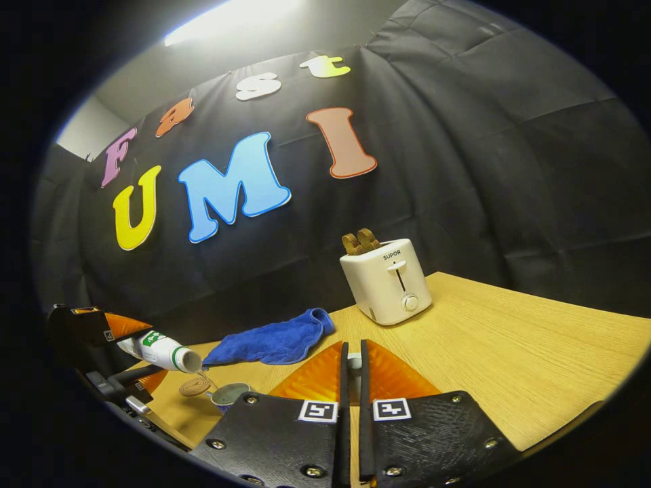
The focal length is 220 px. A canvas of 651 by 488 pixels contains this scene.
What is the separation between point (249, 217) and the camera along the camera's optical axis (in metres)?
0.622

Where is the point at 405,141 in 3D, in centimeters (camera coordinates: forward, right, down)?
(62.4, 26.0, -39.8)

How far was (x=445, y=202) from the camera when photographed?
0.548 m

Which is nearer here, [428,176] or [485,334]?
[485,334]

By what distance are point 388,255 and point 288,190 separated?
405 millimetres

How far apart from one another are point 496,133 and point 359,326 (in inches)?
24.59

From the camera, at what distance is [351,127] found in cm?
66.7

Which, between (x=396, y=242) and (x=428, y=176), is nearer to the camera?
(x=396, y=242)

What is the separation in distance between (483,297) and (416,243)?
35.3cm

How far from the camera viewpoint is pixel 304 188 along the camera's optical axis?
630 millimetres

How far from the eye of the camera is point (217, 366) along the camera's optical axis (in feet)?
1.274

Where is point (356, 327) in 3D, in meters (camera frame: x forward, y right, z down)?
(0.423, 0.062, 0.202)

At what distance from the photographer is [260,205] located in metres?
0.623

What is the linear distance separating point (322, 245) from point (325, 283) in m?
0.126

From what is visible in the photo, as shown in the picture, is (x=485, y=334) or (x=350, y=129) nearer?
(x=485, y=334)

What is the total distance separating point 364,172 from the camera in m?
0.652

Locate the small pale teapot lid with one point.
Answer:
(354,363)

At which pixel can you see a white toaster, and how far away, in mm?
(388, 281), 355 mm

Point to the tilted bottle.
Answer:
[162,352]

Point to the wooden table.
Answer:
(522, 352)

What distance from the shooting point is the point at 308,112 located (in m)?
0.669
